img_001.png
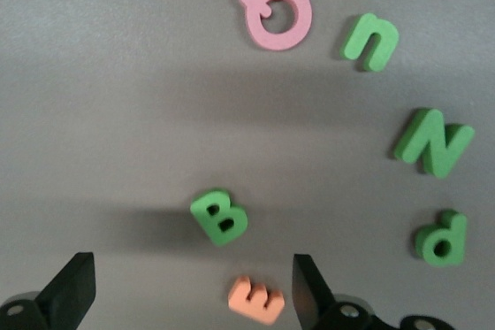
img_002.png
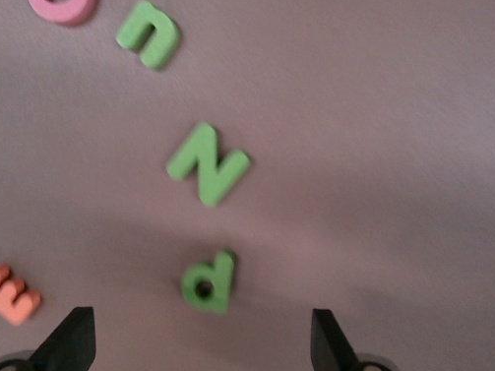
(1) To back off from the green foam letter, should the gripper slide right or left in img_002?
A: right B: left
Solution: A
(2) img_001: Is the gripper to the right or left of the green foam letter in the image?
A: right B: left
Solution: B
